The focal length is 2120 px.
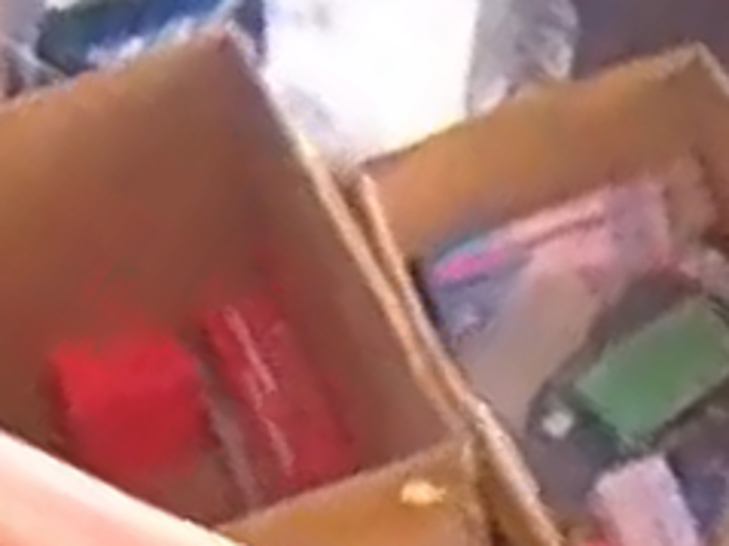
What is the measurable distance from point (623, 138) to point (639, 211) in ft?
0.223

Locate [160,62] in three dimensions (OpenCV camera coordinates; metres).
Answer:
(-0.167, -0.173, 1.761)

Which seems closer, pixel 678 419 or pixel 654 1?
pixel 678 419

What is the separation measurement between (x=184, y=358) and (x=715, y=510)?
1.498 feet

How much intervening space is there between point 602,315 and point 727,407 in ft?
0.477

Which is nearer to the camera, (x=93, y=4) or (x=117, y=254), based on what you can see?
(x=117, y=254)

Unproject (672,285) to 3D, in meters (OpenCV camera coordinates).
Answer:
(0.277, 0.012, 1.897)

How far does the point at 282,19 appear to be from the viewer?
196.7cm

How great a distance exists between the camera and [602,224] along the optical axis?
1891 mm

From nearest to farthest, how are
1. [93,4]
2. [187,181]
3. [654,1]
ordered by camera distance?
1. [187,181]
2. [93,4]
3. [654,1]

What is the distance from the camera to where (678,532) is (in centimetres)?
164.3

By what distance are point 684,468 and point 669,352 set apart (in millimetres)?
135

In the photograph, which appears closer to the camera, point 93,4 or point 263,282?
point 263,282

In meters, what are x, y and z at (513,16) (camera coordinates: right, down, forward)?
(0.143, -0.246, 2.029)

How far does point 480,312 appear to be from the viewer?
188.8 centimetres

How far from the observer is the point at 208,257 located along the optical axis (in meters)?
1.789

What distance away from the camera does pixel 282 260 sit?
1785 mm

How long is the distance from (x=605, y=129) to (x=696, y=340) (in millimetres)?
208

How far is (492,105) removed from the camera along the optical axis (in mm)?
1952

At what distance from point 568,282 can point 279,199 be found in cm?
28.6

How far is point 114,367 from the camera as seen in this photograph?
1802mm

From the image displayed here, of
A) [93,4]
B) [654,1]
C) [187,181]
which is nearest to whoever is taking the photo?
[187,181]

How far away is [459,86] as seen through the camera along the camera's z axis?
77.70 inches
